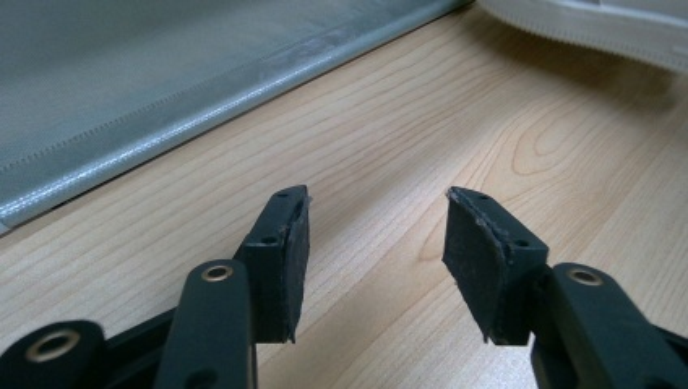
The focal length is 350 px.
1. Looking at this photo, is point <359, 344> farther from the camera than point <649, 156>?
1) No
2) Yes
1
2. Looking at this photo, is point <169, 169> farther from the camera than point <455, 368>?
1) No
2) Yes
2
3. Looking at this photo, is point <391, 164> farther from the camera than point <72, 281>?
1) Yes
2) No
1
